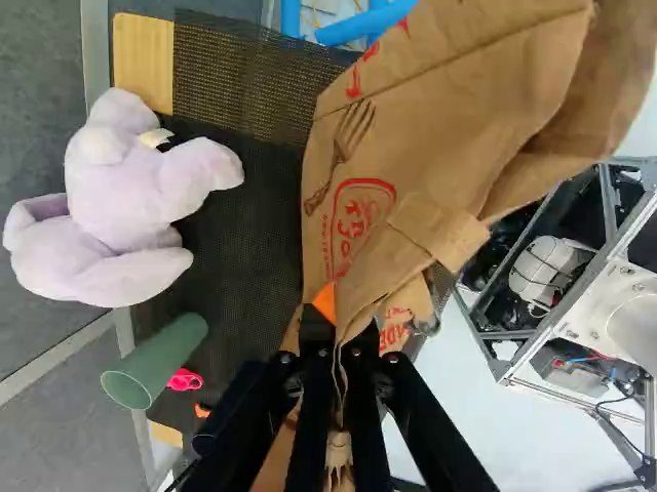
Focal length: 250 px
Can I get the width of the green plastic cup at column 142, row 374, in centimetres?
~7.5 cm
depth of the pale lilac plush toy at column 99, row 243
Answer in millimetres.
~305 mm
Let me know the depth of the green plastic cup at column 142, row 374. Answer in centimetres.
~37.5 cm
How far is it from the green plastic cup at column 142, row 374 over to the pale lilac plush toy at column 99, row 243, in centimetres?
~21.2 cm
